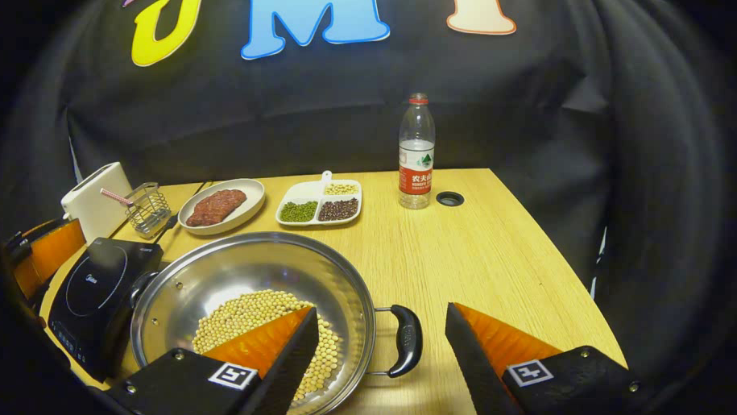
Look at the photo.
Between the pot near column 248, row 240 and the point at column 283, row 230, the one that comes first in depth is the pot near column 248, row 240.
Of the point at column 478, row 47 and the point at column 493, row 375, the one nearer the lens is the point at column 493, row 375.
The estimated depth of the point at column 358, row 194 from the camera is 49 cm.
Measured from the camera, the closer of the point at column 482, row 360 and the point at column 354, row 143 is the point at column 482, row 360.
